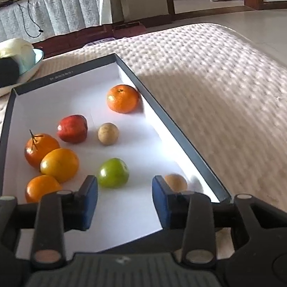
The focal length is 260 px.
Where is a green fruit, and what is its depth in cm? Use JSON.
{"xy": [113, 172], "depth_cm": 22.4}
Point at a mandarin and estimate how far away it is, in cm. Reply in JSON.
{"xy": [123, 98], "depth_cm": 31.4}
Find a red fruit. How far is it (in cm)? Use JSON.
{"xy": [73, 129], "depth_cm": 28.1}
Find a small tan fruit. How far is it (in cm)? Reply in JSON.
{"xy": [109, 133], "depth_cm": 27.6}
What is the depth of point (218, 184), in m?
0.170
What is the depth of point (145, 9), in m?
2.105
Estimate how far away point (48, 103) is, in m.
0.388
